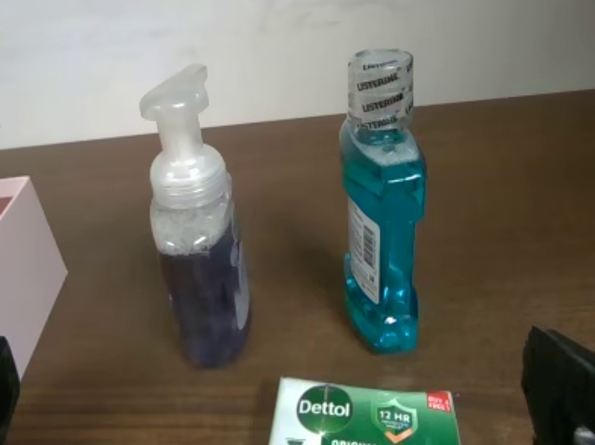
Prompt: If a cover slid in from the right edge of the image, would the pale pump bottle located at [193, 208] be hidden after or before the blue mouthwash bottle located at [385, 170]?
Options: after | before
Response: after

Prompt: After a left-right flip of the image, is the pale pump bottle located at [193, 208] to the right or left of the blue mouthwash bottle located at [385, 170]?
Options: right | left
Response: right

